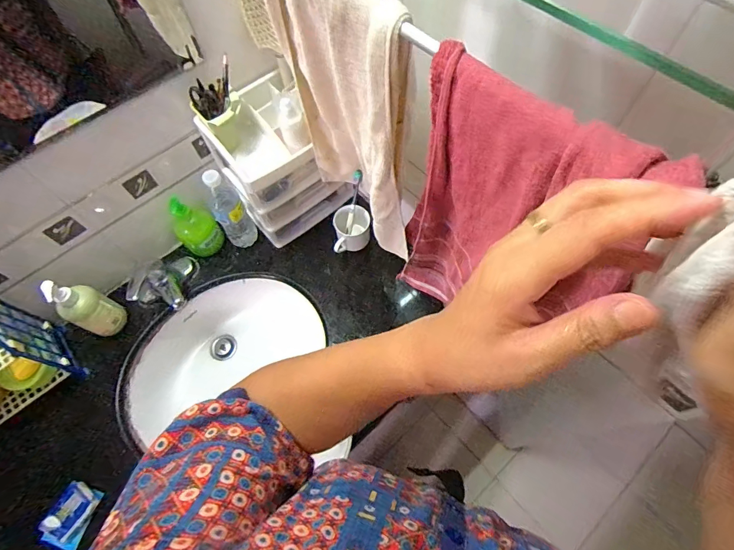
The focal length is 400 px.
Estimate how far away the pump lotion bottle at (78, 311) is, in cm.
76.7
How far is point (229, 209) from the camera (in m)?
0.798
